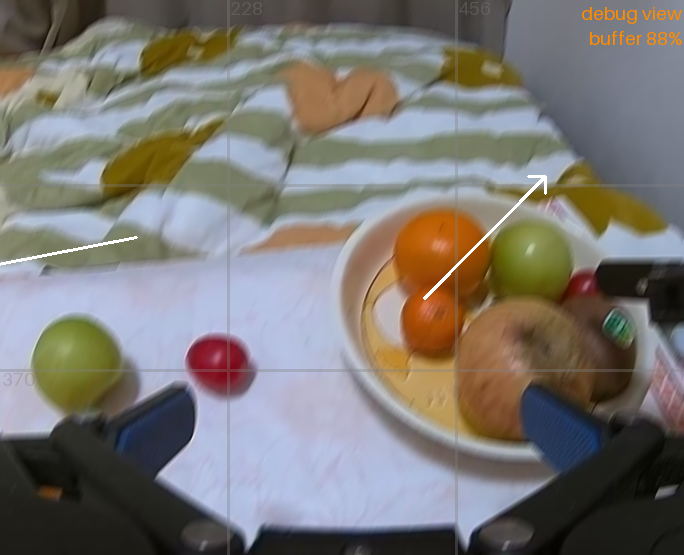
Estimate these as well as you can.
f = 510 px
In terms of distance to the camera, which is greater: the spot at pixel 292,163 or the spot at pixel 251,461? The spot at pixel 292,163.
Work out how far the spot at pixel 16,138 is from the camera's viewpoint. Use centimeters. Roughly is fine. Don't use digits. Seventy-seven centimetres.
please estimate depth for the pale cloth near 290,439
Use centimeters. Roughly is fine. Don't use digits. Twenty-six centimetres.
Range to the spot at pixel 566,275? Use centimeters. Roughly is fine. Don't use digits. Twenty-nine centimetres.
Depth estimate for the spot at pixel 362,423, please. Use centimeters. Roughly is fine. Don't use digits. Twenty-seven centimetres.
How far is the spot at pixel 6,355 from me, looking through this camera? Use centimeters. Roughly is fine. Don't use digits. Twenty-eight centimetres.
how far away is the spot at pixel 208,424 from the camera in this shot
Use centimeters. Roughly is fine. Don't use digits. Twenty-six centimetres.
